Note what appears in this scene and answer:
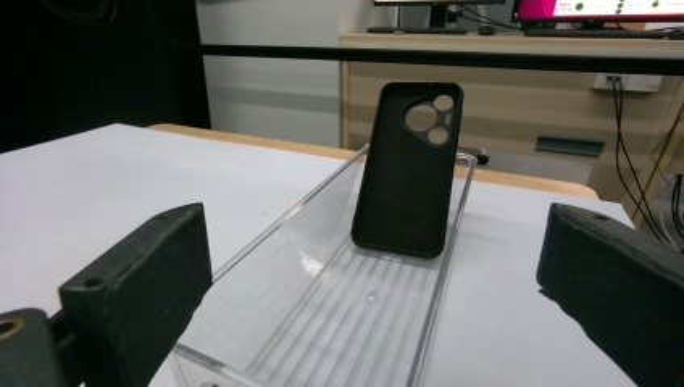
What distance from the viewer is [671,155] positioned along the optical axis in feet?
3.844

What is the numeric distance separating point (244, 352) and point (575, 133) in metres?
1.432

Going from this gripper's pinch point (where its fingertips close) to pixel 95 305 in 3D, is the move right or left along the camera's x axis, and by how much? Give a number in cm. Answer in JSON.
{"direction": "left", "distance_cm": 4.8}

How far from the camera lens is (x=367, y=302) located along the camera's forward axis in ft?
0.801

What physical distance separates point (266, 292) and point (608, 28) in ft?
5.801

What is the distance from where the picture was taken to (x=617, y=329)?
0.231 feet

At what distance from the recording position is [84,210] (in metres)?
0.365

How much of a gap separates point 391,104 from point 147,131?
19.34 inches

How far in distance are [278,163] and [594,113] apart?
1.237 m

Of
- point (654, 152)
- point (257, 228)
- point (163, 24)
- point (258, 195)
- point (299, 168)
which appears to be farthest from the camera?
point (163, 24)

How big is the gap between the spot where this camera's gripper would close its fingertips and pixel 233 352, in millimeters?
135

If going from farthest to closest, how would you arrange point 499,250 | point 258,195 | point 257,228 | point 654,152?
1. point 654,152
2. point 258,195
3. point 257,228
4. point 499,250

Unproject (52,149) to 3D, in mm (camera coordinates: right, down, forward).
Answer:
(-451, -69, 544)

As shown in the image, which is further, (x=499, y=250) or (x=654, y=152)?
(x=654, y=152)

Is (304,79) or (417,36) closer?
(417,36)

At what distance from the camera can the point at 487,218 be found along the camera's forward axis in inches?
13.78

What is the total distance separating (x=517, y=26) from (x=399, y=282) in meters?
1.706

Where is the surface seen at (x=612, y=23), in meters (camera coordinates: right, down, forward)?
(1.082, -0.679, 1.390)

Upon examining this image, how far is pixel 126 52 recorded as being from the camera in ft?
4.720

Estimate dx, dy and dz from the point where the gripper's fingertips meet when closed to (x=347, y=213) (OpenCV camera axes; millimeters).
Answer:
(-3, 12, 198)

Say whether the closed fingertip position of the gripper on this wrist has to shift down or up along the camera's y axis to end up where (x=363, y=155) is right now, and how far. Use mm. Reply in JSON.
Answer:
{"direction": "up", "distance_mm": 41}

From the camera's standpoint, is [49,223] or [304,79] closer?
[49,223]

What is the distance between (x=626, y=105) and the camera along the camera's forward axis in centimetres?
116.3

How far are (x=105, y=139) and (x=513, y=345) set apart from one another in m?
0.655

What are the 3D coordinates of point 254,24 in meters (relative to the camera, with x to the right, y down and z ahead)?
(-0.388, -0.751, 1.558)

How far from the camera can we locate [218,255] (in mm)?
297

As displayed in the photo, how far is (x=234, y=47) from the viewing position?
51.93 inches
